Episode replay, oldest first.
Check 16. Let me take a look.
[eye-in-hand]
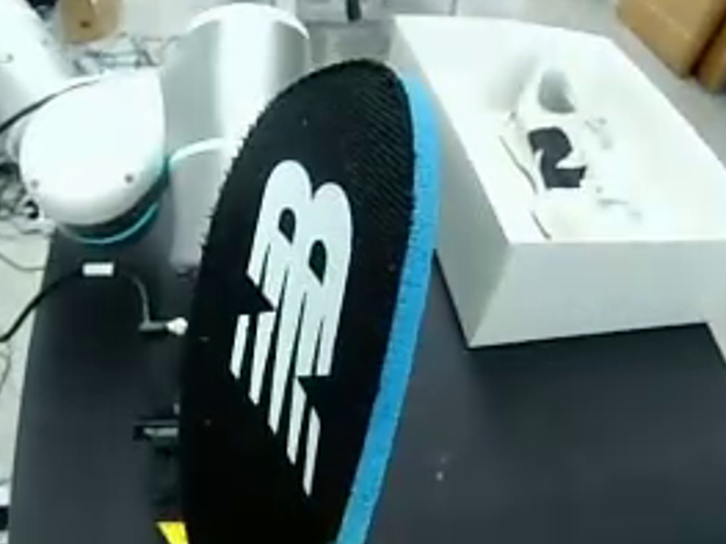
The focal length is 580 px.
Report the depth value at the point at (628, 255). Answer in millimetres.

444 mm

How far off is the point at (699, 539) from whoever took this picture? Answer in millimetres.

415 mm

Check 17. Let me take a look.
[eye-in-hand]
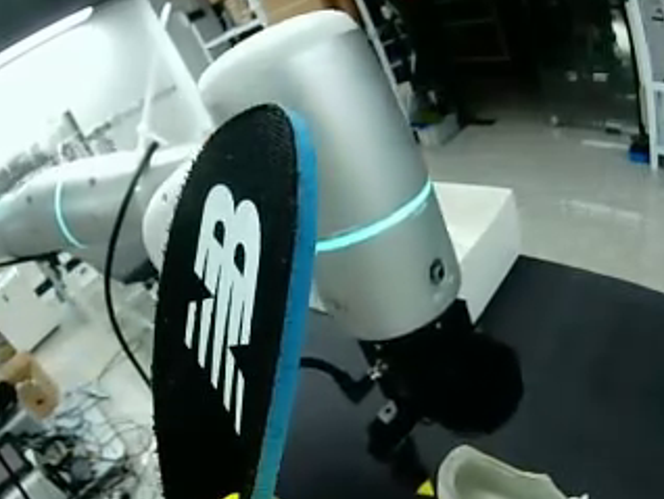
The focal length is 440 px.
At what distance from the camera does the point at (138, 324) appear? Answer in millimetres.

2768 mm

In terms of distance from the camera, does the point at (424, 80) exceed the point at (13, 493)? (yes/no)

Yes

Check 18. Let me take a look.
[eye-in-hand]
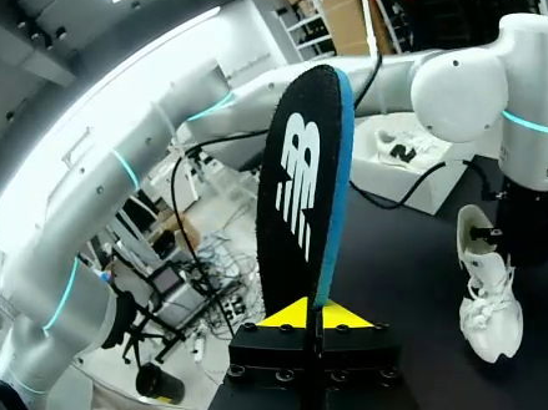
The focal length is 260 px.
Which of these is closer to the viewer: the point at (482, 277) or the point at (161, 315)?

The point at (482, 277)

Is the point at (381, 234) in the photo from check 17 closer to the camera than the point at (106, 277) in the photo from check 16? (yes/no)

Yes

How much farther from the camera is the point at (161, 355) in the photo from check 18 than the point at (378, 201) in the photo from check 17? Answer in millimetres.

1528 mm

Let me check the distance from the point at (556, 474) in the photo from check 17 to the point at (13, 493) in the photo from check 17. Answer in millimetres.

1931 mm

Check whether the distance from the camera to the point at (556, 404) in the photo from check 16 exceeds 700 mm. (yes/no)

No

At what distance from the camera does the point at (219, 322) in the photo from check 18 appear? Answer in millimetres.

1805 mm

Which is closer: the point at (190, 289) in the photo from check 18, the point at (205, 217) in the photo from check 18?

The point at (190, 289) in the photo from check 18

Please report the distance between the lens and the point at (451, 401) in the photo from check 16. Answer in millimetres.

484 mm

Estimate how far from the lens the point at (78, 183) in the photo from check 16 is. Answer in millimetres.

344 mm

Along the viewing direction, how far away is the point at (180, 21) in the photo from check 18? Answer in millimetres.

3637 mm

